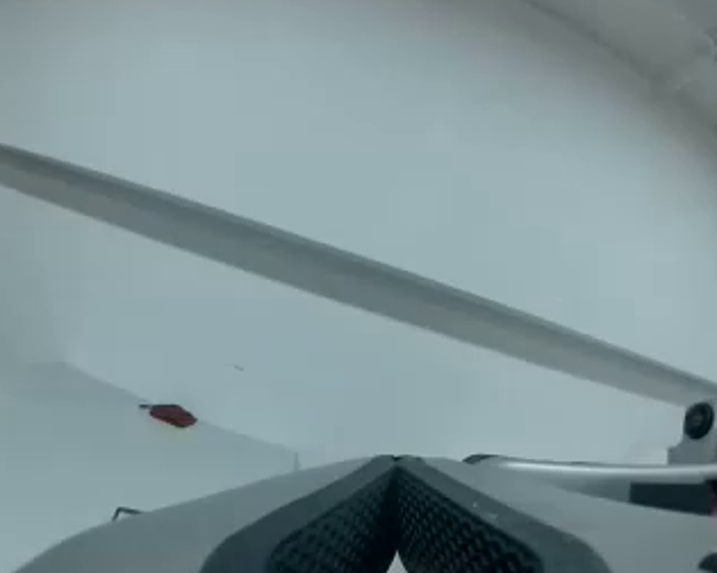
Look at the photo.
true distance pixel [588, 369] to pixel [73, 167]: 208 centimetres
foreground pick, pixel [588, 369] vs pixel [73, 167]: Pixel [73, 167]
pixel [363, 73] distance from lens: 100 centimetres
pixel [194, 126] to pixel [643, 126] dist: 166 centimetres
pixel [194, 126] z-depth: 99 centimetres
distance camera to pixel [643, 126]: 105 centimetres
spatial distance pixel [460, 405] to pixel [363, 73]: 117 centimetres
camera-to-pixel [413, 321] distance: 115 centimetres
